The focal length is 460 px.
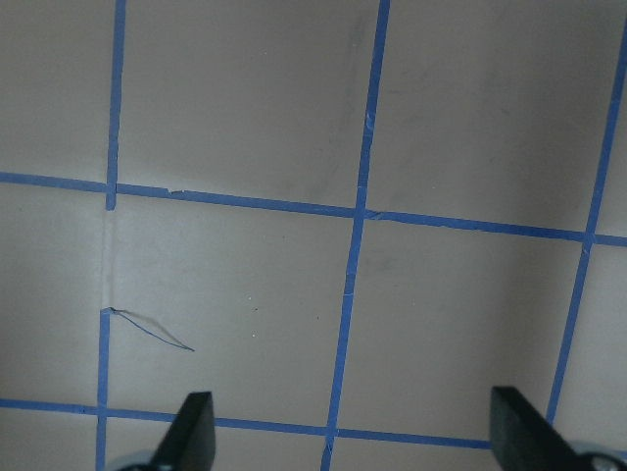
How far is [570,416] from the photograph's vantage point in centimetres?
50.0

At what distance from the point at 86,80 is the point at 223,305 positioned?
0.831 ft

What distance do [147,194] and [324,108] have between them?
193 mm

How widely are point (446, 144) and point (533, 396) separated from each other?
11.41 inches

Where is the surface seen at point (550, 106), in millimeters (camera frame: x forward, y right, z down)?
(445, 229, -126)

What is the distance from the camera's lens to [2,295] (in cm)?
46.2

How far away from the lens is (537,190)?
1.503ft

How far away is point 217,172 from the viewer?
0.447m

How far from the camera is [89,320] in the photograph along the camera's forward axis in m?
0.468

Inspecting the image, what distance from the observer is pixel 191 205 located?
452mm

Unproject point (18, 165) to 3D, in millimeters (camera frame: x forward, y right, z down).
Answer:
(441, -289, -68)

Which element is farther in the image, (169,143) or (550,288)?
(550,288)

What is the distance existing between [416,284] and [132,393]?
1.053 ft

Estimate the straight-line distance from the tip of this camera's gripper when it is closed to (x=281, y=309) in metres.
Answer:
0.316

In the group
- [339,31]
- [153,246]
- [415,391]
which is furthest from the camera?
[415,391]

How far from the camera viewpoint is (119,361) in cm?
47.6

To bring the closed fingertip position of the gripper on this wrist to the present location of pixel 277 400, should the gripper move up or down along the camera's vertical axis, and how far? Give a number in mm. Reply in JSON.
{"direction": "down", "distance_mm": 119}

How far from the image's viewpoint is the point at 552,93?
443mm

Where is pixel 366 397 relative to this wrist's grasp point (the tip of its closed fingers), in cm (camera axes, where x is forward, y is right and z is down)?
(33.0, 4.3, 11.7)

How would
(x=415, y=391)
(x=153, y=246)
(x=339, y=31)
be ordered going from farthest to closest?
(x=415, y=391)
(x=153, y=246)
(x=339, y=31)

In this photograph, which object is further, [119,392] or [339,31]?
[119,392]

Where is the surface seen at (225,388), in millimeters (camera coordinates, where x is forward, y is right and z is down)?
(484, -95, 162)

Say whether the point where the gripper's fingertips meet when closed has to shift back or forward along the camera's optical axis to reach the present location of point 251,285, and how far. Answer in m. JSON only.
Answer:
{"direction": "forward", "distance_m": 0.306}

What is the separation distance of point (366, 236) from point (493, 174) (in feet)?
0.460

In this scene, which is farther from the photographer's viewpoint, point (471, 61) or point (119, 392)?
point (119, 392)

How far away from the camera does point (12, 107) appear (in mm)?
432

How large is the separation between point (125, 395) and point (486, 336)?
0.387m
